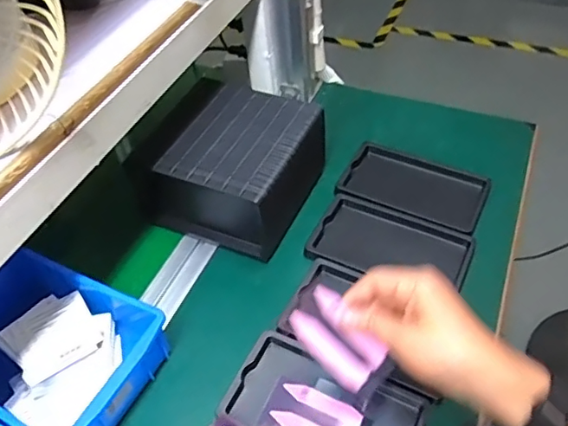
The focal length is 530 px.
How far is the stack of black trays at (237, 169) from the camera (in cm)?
60.4
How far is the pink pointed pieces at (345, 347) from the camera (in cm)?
41.2
